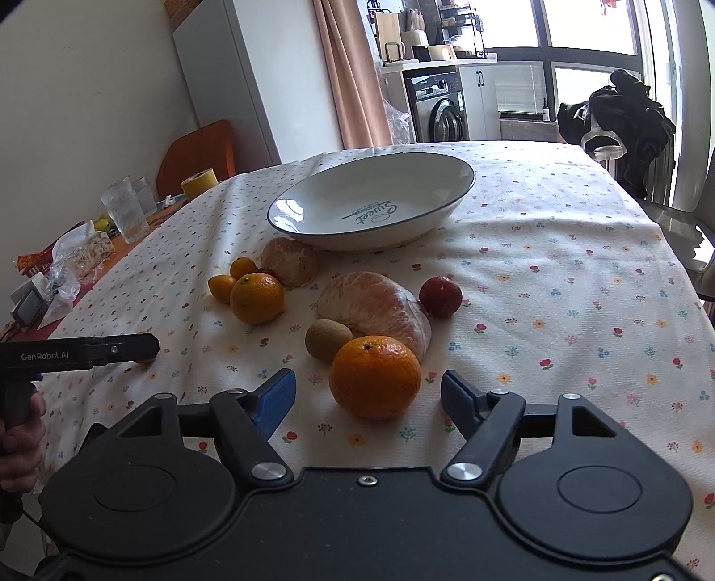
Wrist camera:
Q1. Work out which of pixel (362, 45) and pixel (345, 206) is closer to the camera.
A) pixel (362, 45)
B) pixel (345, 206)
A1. B)

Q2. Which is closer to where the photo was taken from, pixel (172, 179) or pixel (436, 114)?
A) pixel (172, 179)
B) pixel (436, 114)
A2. A)

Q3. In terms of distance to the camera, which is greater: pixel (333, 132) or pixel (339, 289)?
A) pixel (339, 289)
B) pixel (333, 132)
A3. B)

